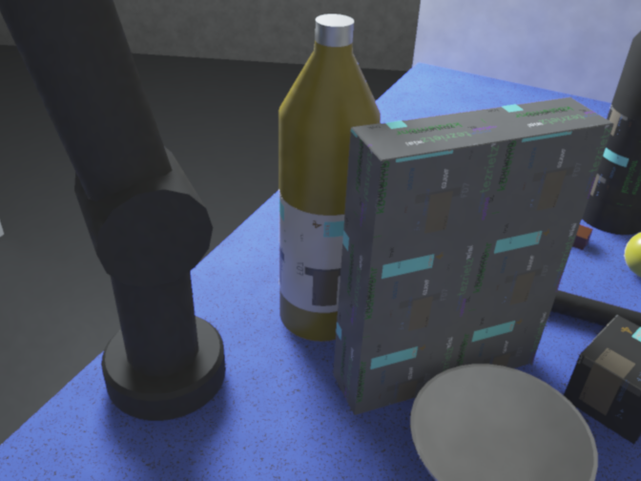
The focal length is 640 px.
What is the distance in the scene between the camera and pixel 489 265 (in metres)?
0.524

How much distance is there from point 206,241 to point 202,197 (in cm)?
191.9

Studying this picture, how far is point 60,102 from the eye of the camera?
1.309 feet

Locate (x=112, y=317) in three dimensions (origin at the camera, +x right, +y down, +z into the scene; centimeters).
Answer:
(-59.9, 22.1, 183.2)

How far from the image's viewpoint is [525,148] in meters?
0.462

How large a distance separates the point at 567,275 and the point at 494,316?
0.762ft

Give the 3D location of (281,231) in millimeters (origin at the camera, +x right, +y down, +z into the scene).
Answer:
(-37, -9, 602)

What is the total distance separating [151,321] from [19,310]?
4.968 ft

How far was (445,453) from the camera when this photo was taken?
542mm

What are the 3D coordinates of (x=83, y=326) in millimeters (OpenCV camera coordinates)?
(-668, 243, 1797)

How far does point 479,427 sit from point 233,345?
0.249 m

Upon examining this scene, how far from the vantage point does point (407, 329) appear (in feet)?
1.748

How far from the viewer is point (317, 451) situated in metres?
0.544

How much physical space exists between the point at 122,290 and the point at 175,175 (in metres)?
0.108

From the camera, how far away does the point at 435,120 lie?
47.2 centimetres

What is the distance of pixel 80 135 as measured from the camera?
41.3 centimetres

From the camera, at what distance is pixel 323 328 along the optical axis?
64.0 cm
